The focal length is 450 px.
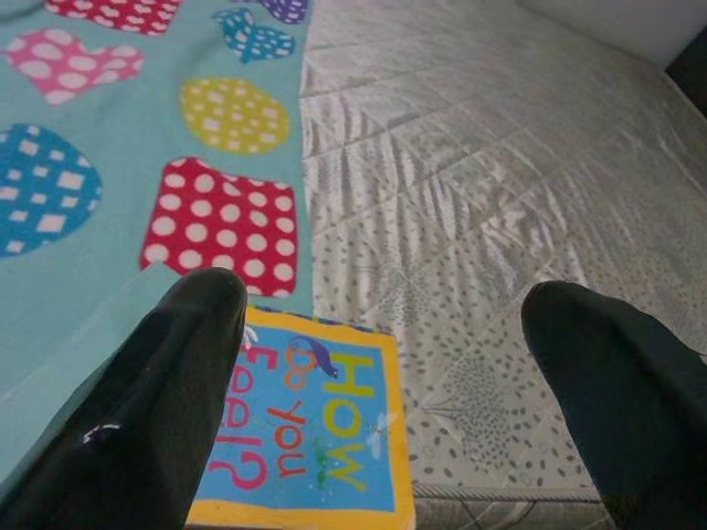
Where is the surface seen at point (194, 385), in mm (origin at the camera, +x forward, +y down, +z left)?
(74, 20, 27)

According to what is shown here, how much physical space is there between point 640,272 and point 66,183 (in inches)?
30.28

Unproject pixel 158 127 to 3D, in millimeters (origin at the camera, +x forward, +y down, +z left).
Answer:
(480, -148, 215)

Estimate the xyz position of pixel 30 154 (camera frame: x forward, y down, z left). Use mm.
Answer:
(401, -100, 296)

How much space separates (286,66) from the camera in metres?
0.653

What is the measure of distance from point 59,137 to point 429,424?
43.9 centimetres

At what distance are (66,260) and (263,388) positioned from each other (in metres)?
0.190

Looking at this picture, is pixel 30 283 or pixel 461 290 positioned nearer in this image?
pixel 30 283

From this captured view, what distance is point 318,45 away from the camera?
73.3cm

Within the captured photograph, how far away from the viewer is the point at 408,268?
50.8cm

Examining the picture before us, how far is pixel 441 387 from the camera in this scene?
43.0cm

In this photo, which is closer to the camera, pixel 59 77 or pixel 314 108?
pixel 59 77

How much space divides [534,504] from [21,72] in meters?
0.650

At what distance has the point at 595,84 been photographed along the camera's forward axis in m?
1.203

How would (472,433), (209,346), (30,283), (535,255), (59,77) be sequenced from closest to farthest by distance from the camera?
(209,346), (30,283), (472,433), (59,77), (535,255)

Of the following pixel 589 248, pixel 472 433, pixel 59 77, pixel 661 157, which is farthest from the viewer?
pixel 661 157

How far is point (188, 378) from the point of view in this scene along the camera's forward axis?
71 millimetres

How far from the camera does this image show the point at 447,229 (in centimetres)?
57.8

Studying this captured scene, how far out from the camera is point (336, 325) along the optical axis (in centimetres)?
41.8

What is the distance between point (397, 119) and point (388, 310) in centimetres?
35.7

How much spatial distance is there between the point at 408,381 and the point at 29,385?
0.296 m

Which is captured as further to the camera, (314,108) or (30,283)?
(314,108)

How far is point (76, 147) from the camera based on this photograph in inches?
16.74
